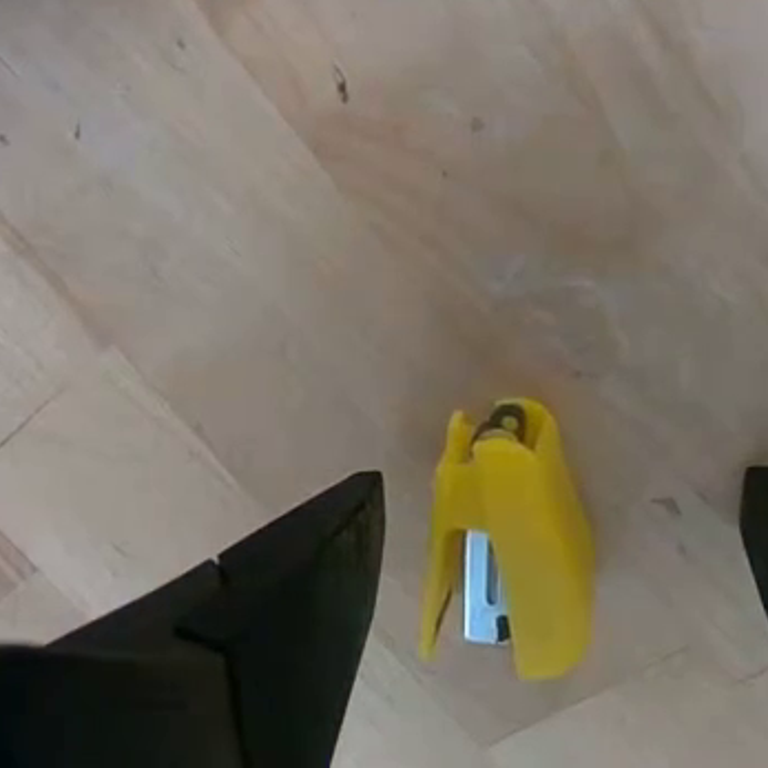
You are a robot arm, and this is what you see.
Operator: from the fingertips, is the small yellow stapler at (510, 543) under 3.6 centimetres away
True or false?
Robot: True
